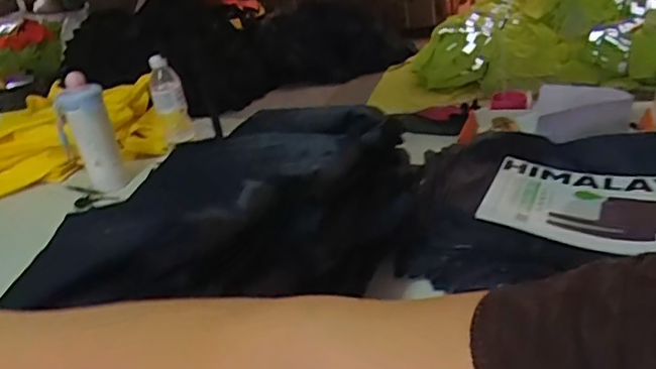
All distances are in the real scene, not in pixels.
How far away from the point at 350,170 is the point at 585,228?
1.108 feet

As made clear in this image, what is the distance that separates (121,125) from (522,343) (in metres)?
1.22

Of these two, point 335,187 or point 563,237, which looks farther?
point 563,237

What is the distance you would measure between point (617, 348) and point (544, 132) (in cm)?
88.1

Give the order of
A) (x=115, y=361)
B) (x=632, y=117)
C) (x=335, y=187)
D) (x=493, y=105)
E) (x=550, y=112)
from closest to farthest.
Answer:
(x=115, y=361) → (x=335, y=187) → (x=550, y=112) → (x=632, y=117) → (x=493, y=105)

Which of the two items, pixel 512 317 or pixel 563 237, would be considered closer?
pixel 512 317

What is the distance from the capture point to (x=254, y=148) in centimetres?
72.5

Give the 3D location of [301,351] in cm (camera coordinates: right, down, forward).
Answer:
(-1.2, 7.3, 25.3)

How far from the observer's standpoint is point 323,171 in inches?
24.75

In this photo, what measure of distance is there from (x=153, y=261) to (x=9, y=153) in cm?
105.0

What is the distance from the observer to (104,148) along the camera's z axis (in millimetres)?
1113

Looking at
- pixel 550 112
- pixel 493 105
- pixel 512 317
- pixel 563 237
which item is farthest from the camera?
pixel 493 105

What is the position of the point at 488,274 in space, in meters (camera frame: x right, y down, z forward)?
(0.191, 0.107, 0.688)

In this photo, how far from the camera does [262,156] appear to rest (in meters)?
0.68

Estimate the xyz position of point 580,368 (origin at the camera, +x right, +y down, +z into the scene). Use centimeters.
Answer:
(8.1, 5.9, 18.5)

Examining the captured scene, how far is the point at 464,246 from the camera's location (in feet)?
2.46

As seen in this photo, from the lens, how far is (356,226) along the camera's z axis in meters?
0.69

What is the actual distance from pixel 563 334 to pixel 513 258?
1.800 ft

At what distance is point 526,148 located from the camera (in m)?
1.03

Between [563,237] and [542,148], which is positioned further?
[542,148]

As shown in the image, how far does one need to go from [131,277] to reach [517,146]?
0.77m

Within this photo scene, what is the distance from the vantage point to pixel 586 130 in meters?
0.99

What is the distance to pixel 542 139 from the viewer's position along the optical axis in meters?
1.01
